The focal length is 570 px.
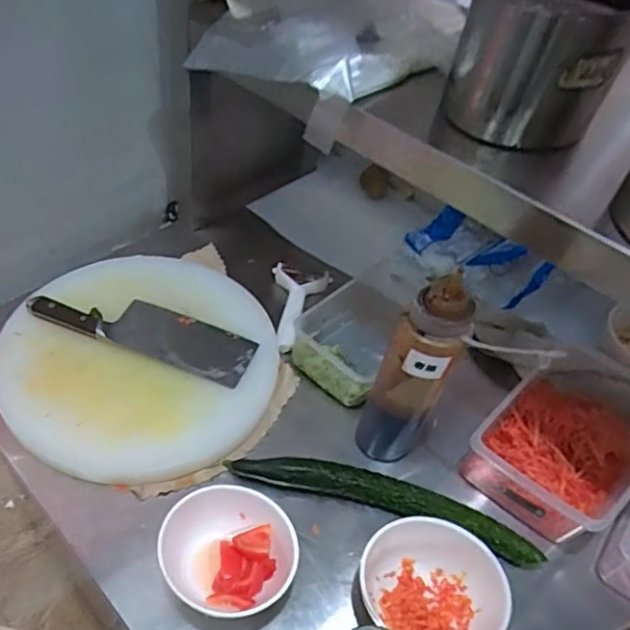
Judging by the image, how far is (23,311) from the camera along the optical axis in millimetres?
746

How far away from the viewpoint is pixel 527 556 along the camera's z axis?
0.63 m

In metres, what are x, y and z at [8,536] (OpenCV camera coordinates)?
(-0.816, 0.578, 1.314)

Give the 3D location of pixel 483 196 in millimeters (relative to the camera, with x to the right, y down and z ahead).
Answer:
(155, -105, 667)

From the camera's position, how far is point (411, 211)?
1.07 m

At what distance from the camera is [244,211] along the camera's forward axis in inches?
41.48

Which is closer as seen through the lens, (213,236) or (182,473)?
(182,473)

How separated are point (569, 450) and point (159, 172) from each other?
2.246 ft

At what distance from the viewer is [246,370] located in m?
0.73

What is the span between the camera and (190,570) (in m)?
0.54

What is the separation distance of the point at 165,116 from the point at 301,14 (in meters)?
0.22

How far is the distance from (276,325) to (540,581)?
18.22 inches

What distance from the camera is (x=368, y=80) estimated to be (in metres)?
0.67

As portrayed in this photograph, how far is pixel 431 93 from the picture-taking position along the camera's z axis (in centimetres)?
74.5

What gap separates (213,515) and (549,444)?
0.41 m

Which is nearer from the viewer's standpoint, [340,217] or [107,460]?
[107,460]

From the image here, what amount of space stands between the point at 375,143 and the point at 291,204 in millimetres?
411

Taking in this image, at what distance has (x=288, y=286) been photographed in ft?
2.96

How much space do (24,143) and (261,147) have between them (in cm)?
46.2

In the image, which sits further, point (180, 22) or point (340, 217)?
point (340, 217)

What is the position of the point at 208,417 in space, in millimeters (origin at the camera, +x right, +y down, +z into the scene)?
(-131, 125, 677)

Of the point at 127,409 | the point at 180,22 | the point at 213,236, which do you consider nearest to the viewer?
the point at 127,409

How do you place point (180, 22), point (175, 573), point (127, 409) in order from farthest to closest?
1. point (180, 22)
2. point (127, 409)
3. point (175, 573)
